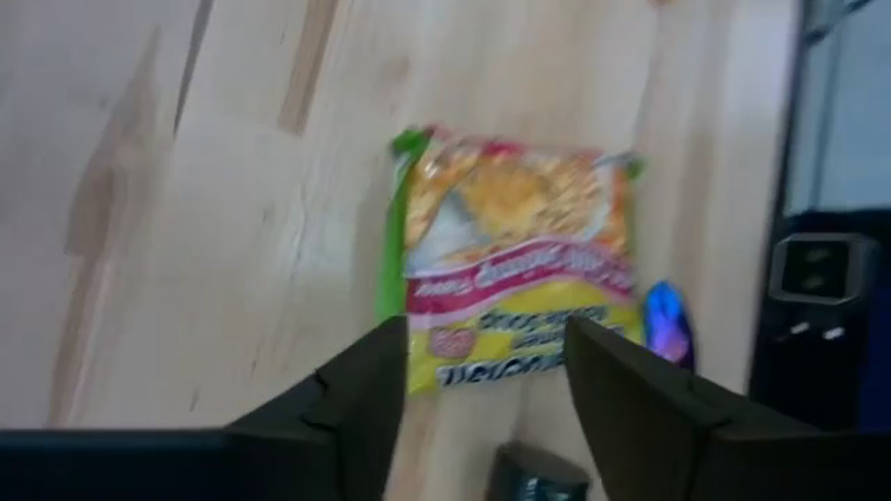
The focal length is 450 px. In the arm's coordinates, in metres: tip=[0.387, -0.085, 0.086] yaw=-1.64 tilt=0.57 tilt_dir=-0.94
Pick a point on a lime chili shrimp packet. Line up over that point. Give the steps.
Lime chili shrimp packet: pixel (508, 235)
Where the gripper would land: (391, 305)
Gap right in the picture ≈ 0.042 m
Gap up in the picture ≈ 0.027 m
Picture right, in the arm's axes = (cos(yaw), sin(yaw)) = (cos(-1.64), sin(-1.64)) = (-0.069, -0.998)
Picture up, in the arm's axes = (-sin(yaw), cos(yaw)) = (0.998, -0.069)
Move = gap right × picture right + gap up × picture up = 0.042 × (-0.069, -0.998) + 0.027 × (0.998, -0.069) = (0.024, -0.044) m
Goal = tip + move = (0.387, -0.085) + (0.024, -0.044) = (0.411, -0.129) m
Distance to move = √(0.024² + (-0.044)²) = 0.050 m
Lined up already (within 0.02 m)? 0.050 ≥ 0.02, so no
